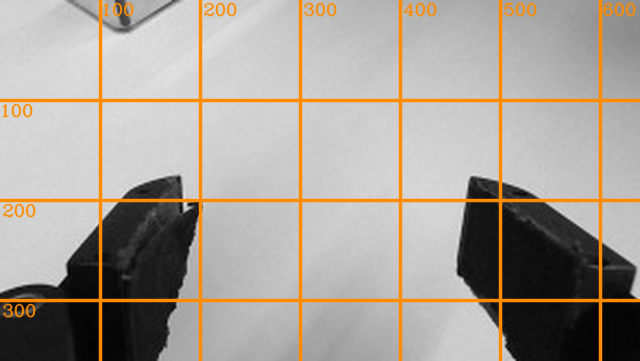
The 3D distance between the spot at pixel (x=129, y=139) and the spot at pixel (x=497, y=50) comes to 20.2 cm.
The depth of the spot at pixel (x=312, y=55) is 25.7 cm.
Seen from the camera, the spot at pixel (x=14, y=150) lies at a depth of 20.7 cm.
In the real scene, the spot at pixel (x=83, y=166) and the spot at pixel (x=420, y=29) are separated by 19.6 cm, point to point.
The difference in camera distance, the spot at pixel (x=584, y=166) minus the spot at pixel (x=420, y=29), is -4.8 cm.
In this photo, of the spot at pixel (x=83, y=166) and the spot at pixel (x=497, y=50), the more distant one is the spot at pixel (x=497, y=50).
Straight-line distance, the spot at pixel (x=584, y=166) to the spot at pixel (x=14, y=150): 26.4 cm.
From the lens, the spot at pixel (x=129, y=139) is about 21.6 cm away.
